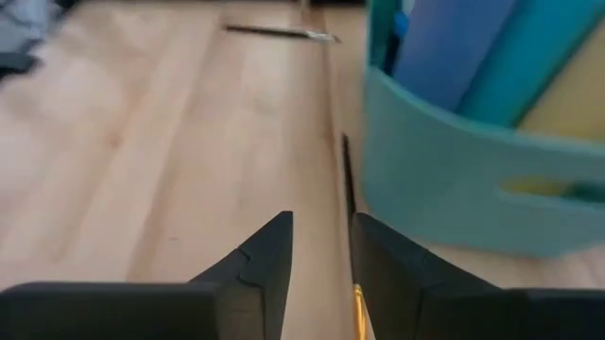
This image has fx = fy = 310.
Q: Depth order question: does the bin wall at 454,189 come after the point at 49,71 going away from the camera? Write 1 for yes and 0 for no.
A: 0
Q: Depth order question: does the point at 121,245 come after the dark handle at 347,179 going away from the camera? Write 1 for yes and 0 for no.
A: 0
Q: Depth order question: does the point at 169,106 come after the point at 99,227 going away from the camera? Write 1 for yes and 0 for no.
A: 1
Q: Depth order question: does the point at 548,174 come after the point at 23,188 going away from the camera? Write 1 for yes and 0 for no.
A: 0
